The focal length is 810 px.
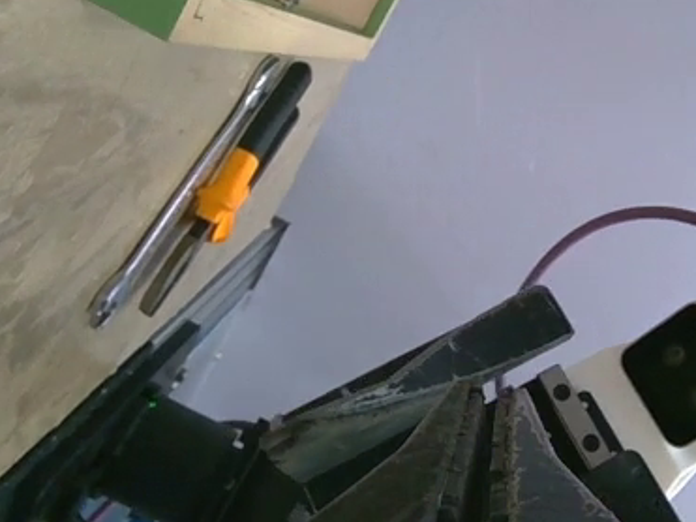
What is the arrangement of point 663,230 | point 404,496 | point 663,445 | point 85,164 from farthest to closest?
point 663,230, point 663,445, point 85,164, point 404,496

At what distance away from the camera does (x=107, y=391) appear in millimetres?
429

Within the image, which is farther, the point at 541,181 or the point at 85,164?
the point at 541,181

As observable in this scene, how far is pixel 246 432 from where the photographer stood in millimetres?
491

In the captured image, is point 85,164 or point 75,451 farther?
point 75,451

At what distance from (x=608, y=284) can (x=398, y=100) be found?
249 mm

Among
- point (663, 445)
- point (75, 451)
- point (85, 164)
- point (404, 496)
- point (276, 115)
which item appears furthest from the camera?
point (75, 451)

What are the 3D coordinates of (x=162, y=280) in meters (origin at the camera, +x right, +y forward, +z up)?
(-0.076, 0.372, -0.009)

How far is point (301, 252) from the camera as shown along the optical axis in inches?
29.95

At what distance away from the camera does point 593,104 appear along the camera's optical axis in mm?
667

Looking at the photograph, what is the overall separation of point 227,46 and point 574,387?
0.536 feet

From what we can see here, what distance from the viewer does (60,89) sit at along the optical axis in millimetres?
207

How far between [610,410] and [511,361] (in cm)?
5.5

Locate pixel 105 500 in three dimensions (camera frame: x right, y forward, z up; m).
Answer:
(-0.127, 0.475, -0.130)

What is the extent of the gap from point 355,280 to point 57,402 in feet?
1.38

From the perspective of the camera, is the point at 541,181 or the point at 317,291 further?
the point at 317,291

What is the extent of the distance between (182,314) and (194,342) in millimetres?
42

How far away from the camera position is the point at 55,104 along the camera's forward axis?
0.683ft

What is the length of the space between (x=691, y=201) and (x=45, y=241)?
22.57 inches

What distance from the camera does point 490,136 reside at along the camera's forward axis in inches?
27.31

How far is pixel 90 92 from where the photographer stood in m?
0.22

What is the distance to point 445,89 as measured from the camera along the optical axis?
0.69 m

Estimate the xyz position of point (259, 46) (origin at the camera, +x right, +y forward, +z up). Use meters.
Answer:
(-0.025, 0.259, 0.066)
